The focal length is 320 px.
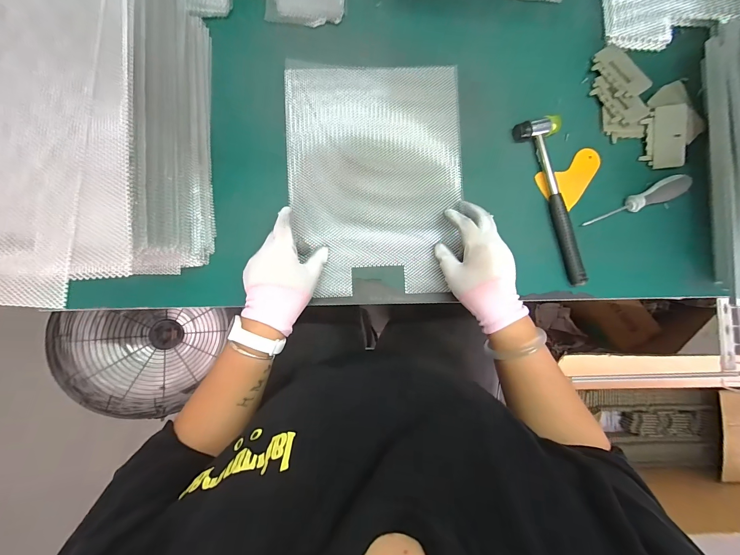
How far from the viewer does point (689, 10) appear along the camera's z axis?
18.61 inches

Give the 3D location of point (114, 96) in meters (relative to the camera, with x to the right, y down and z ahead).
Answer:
(-0.246, -0.175, 0.314)

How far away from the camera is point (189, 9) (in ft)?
1.440

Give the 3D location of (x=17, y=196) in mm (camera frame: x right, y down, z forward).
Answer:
(-331, -76, 306)

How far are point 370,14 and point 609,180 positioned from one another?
0.429m

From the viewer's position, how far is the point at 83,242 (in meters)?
0.305

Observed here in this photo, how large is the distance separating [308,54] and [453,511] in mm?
590

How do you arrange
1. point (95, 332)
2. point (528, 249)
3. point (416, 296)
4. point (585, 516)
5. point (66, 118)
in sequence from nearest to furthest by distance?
point (585, 516)
point (66, 118)
point (416, 296)
point (528, 249)
point (95, 332)

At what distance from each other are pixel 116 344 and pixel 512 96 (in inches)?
39.48

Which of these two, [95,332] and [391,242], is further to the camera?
[95,332]

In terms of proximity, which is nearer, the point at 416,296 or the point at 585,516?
the point at 585,516

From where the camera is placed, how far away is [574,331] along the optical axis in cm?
108.9

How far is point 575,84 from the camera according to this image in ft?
1.570

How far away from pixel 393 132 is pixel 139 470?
0.510 metres

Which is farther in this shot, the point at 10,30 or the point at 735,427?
the point at 735,427

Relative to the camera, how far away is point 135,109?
1.068 ft

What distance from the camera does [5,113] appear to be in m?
0.309

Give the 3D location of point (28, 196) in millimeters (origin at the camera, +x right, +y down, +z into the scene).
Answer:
(-321, -77, 307)

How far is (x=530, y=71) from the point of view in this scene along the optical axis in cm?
48.5

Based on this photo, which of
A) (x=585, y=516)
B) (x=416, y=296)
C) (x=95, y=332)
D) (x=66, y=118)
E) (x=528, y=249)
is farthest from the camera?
(x=95, y=332)

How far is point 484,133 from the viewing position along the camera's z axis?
50.7cm

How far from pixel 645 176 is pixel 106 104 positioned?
68.0cm

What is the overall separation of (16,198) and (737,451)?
1.435m
